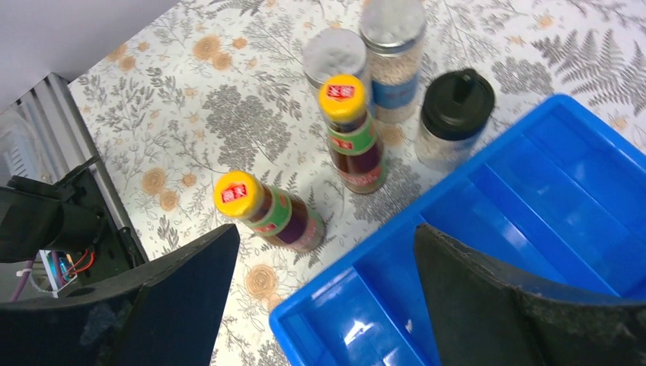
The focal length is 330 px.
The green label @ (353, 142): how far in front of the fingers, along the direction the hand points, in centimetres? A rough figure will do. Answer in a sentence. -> Depth-wise, along the approach, the green label @ (353, 142) lies in front of the fingers by 11 cm.
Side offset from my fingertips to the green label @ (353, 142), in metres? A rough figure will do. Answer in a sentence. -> For the fingers to line up with the green label @ (353, 142), the hand should shift 0.02 m to the right.
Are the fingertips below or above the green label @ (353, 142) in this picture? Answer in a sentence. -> In the picture, the fingertips are below the green label @ (353, 142).
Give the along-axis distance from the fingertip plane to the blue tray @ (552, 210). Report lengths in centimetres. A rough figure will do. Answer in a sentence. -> The along-axis distance from the fingertips to the blue tray @ (552, 210) works out to 12 cm.
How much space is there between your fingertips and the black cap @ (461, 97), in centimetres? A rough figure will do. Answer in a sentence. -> From the fingertips, the distance to the black cap @ (461, 97) comes to 20 cm.
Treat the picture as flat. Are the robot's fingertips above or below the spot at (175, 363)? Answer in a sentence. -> The robot's fingertips appear above the spot at (175, 363) in the picture.
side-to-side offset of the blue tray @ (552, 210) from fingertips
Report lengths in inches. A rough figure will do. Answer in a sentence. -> The arm's lateral step to align the jaws with the blue tray @ (552, 210) is 10 in to the right.
